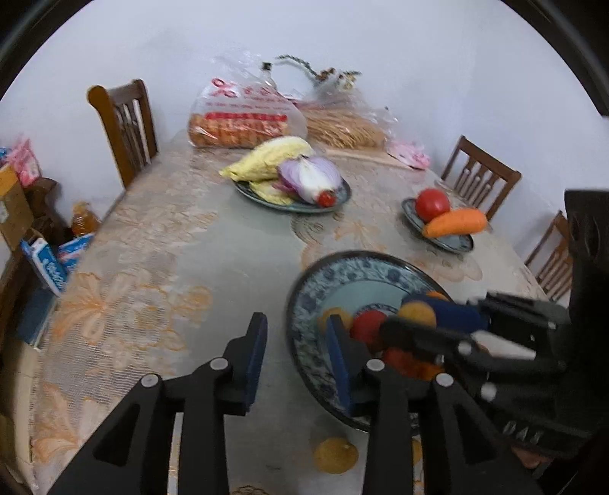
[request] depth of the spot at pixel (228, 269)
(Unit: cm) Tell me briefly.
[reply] 21.0cm.
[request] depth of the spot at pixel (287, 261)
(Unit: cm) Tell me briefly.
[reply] 23.1cm.
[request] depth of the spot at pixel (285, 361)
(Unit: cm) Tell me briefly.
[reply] 15.6cm.
